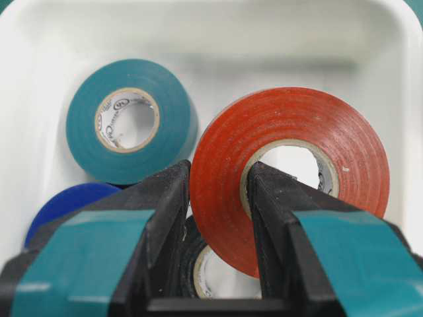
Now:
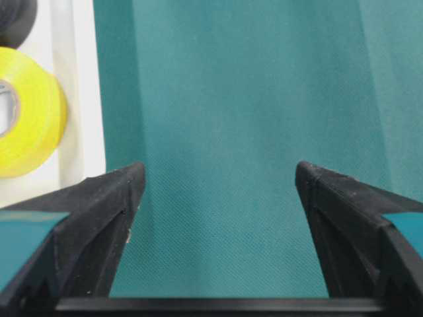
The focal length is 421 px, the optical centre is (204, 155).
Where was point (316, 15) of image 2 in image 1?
out of view
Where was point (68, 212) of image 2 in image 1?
on the gripper
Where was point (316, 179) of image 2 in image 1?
on the gripper
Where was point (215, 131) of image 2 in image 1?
out of view
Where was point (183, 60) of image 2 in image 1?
out of view
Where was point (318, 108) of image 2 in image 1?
out of view
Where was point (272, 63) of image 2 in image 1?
out of view
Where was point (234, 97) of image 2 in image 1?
out of view
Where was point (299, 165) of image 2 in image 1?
moved
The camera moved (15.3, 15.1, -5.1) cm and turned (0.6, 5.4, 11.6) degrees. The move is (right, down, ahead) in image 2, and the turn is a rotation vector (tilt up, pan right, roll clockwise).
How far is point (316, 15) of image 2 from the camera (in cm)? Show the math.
In image 1: out of view, so can't triangulate
Depth: about 25.3 cm
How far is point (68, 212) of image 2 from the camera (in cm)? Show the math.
In image 1: it moves with the camera, so can't triangulate
Depth: about 10.7 cm
